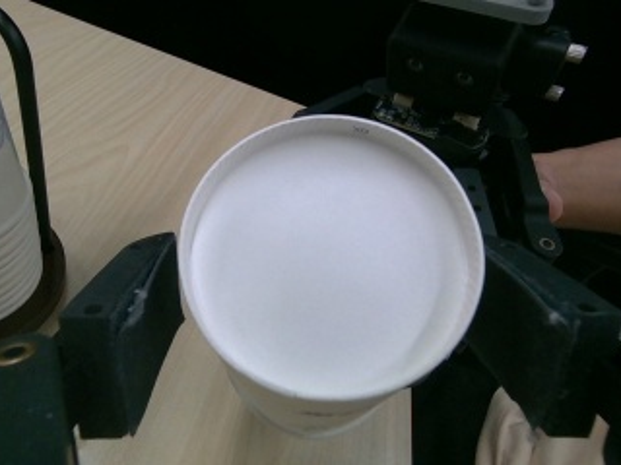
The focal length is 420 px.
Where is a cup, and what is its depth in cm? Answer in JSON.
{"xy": [330, 243], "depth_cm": 7.7}
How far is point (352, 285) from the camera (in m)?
0.075
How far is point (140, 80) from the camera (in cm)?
41.4
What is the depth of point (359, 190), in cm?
8.1
